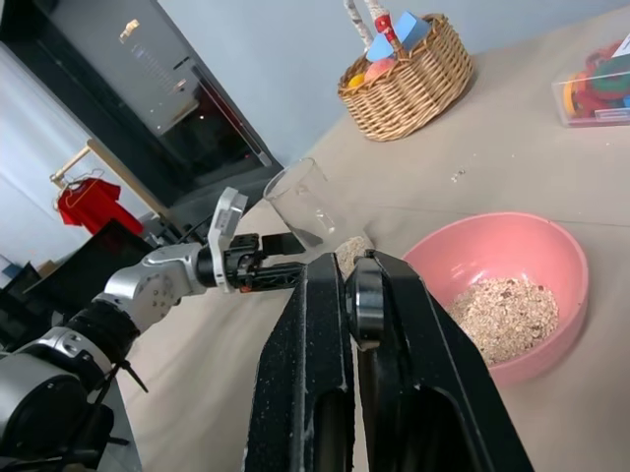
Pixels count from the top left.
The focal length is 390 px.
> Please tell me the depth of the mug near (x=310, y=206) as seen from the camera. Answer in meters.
0.409 m from the camera.
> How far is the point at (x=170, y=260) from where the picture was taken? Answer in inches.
About 17.8 in.
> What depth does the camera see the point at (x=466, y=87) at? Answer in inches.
22.8 in from the camera.
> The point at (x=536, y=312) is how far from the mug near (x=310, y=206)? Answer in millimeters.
roughly 228 mm
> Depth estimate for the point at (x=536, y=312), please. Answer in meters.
Close to 0.257 m.
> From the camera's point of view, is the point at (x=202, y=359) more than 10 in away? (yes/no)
Yes
